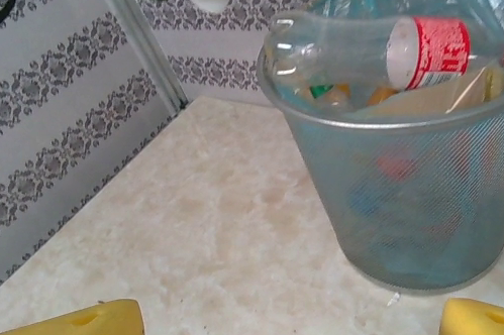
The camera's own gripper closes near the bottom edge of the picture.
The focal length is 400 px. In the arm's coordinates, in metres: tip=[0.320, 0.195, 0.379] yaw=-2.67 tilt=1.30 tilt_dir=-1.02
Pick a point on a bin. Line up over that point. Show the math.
Bin: at (420, 205)
Going straight down, the gripper lands: below the picture
Gap right in the picture ≈ 0.065 m
Gap up in the picture ≈ 0.182 m
Picture right, in the arm's axes = (cos(yaw), sin(yaw)) = (cos(-2.67), sin(-2.67)) = (-0.891, -0.454)
Picture up, in the arm's axes = (-sin(yaw), cos(yaw)) = (0.454, -0.891)
Move = gap right × picture right + gap up × picture up = 0.065 × (-0.891, -0.454) + 0.182 × (0.454, -0.891) = (0.025, -0.192) m
Target = tip + move = (0.320, 0.195) + (0.025, -0.192) = (0.345, 0.003) m
Distance to move = √(0.025² + (-0.192)²) = 0.194 m
Lined up already (within 0.02 m)? 0.194 ≥ 0.02, so no
